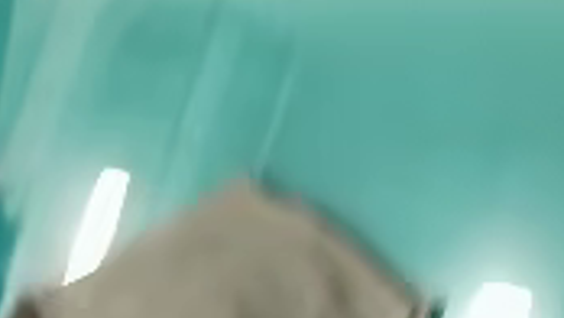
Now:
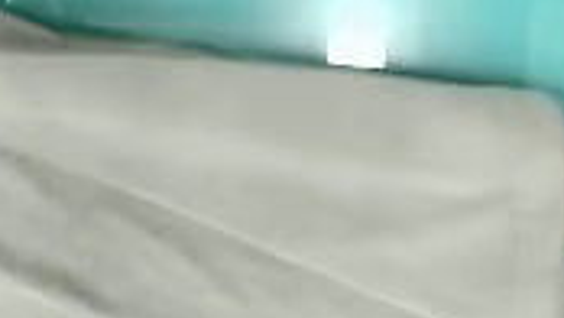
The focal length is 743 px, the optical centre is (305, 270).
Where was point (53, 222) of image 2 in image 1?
[345, 184]
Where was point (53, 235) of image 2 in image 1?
[342, 192]
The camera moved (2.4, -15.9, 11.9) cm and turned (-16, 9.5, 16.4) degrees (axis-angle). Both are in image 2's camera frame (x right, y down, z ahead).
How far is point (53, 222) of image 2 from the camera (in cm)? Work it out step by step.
Same point in image 1: (345, 184)
Lens distortion: small
Corrected for the turn = (345, 184) rotated by (16, -9.5, -16.4) degrees = (161, -29)
Shift in y = -29 - 222 = -251 px
Pixels from centre = -29 - 270 = -299 px
Depth = (focal length · move down - pixels from centre · move ahead) / shift = (743 · (-15.9) - (-299) · 11.9) / (-251) = (-11813.7 - (-3558.1)) / (-251) = -8255.6 / (-251) = 32.9 cm
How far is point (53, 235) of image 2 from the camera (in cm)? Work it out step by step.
Same point in image 1: (342, 192)
Lens distortion: small
Corrected for the turn = (342, 192) rotated by (16, -9.5, -16.4) degrees = (160, -19)
Shift in y = -19 - 235 = -254 px
Pixels from centre = -19 - 270 = -289 px
Depth = (focal length · move down - pixels from centre · move ahead) / shift = (743 · (-15.9) - (-289) · 11.9) / (-254) = (-11813.7 - (-3439.1)) / (-254) = -8374.6 / (-254) = 33.0 cm
